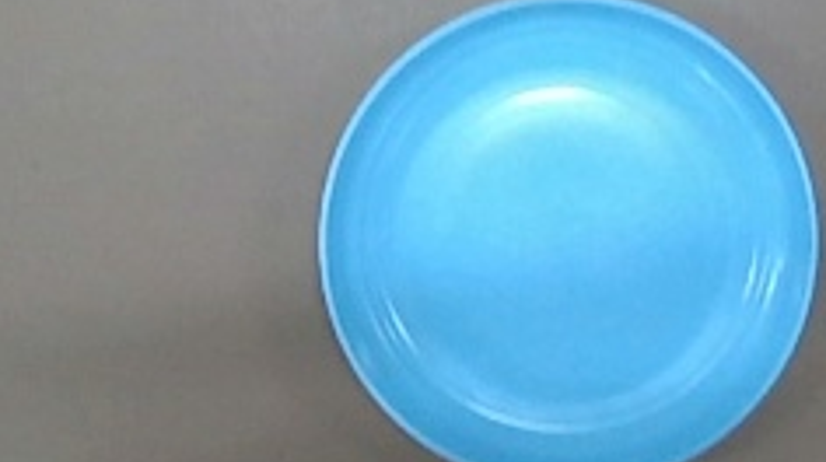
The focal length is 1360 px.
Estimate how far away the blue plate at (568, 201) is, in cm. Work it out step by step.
Actual span ≈ 19.5 cm
Edges: (323, 241), (817, 241)
Span in the image = 817 - 323 = 494 px
Depth = focal length * actual span / span in the image = 1360 * 19.5 / 494 = 53.7 cm
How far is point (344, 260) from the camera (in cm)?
54.1
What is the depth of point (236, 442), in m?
0.560
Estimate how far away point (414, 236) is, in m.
0.552
